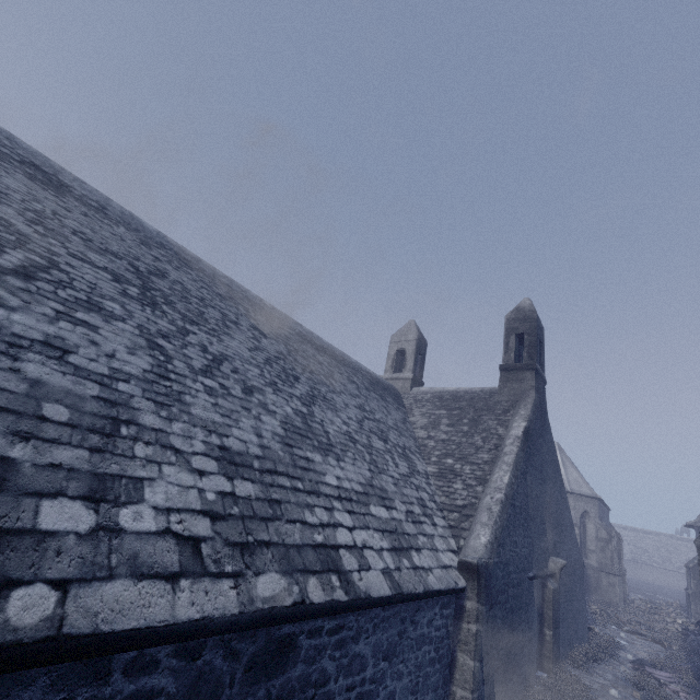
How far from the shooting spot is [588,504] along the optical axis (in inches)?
1144

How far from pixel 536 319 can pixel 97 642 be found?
49.9 feet

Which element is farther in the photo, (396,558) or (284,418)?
(284,418)

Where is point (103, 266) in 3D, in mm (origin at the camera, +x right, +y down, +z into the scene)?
(-4102, -1391, 5820)

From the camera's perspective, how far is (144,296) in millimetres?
5992

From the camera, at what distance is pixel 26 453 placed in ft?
8.78

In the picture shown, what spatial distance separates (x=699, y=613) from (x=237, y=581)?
40679 mm

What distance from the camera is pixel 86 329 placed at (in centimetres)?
420

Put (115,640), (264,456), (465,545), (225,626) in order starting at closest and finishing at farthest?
(115,640) < (225,626) < (264,456) < (465,545)

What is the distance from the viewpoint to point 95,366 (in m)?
3.85

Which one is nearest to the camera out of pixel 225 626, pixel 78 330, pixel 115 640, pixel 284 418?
pixel 115 640

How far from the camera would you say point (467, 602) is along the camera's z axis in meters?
6.36

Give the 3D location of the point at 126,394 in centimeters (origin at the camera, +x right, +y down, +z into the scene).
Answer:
(-248, 49, 388)

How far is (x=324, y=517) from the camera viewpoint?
15.8 ft

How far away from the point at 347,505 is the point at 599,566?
32976 mm

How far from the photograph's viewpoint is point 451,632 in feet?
20.5

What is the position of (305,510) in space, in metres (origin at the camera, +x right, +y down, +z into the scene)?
(-0.59, 2.13, 4.66)

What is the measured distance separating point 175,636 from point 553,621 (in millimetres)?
12966

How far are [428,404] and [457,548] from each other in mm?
7658

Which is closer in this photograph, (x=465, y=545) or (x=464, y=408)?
(x=465, y=545)

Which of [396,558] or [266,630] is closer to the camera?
[266,630]

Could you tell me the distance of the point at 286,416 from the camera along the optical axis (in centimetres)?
629

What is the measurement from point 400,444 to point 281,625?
23.4 feet
